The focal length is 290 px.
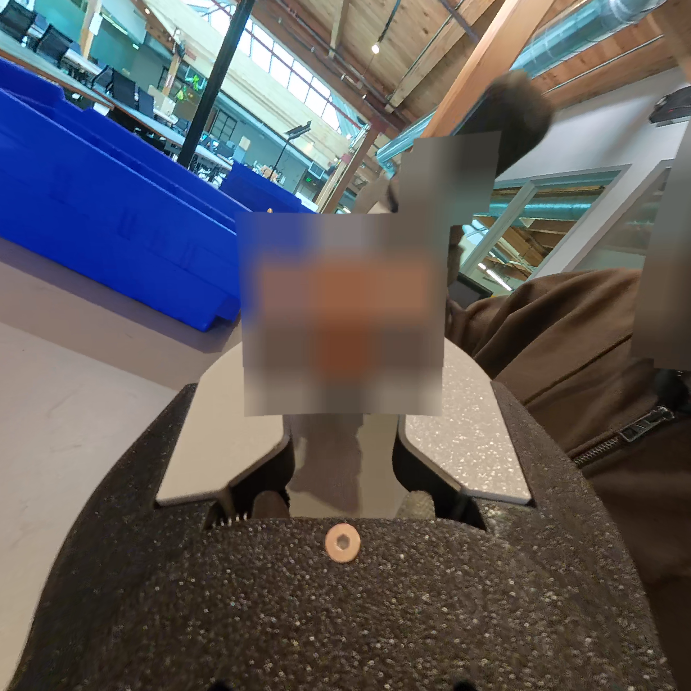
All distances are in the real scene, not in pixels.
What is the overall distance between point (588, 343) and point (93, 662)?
0.367 m

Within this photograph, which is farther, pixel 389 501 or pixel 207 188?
pixel 207 188

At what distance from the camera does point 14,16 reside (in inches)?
120.88

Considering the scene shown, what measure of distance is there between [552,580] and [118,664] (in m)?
0.065

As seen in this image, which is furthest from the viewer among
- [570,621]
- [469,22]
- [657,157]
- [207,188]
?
[469,22]

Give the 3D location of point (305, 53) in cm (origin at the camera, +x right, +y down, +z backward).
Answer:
(-63.0, -462.9, -459.5)

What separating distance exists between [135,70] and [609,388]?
7.545 meters

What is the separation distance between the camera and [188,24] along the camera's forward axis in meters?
4.706

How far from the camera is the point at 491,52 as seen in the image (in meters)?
1.441

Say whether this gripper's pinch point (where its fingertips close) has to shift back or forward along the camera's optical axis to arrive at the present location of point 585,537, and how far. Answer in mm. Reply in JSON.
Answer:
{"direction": "back", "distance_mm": 90}

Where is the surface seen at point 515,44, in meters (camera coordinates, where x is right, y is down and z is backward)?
(0.845, -1.500, -1.443)

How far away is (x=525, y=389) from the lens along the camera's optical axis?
11.72 inches

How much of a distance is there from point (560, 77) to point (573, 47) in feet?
4.943

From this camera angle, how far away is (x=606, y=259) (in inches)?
79.57

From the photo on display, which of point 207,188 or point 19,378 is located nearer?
point 19,378

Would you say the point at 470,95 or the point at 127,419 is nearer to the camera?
the point at 127,419

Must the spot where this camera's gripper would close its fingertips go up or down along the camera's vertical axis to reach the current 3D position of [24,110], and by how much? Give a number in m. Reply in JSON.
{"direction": "up", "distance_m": 0.144}

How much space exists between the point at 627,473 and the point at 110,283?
43.5cm

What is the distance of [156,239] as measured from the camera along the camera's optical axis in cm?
23.7

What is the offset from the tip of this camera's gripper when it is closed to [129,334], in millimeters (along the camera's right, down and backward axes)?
(-167, 1, -80)

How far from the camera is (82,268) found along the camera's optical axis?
0.245m

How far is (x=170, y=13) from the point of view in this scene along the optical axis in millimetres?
4599

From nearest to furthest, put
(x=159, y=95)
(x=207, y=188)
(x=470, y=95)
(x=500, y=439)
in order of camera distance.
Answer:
(x=500, y=439) < (x=207, y=188) < (x=470, y=95) < (x=159, y=95)

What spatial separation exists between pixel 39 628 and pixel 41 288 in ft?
0.834

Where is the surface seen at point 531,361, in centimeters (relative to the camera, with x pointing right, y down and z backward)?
(20.3, 1.8, -31.5)

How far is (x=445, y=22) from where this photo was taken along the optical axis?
301.8 centimetres

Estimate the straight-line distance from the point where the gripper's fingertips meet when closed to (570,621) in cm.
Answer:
11.8
